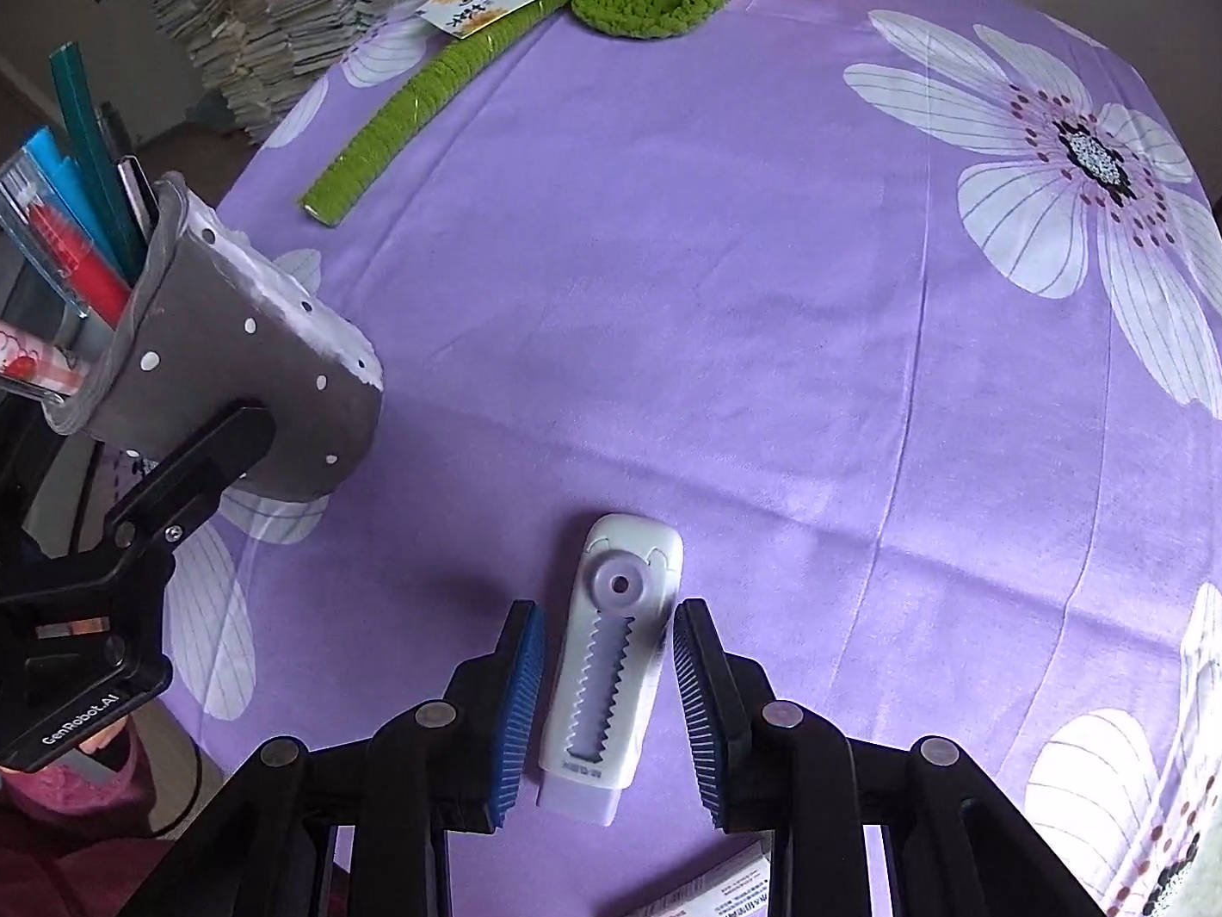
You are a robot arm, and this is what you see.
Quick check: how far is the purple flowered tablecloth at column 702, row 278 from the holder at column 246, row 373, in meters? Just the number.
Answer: 0.132
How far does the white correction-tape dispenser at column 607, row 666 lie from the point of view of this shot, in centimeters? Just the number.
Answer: 11.9
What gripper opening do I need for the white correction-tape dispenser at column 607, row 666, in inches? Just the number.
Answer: 0.9
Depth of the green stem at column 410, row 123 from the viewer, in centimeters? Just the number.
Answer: 19.1
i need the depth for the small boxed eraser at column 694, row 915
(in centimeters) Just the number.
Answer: 10.2
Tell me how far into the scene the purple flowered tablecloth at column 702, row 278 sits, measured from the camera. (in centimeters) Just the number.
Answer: 15.4
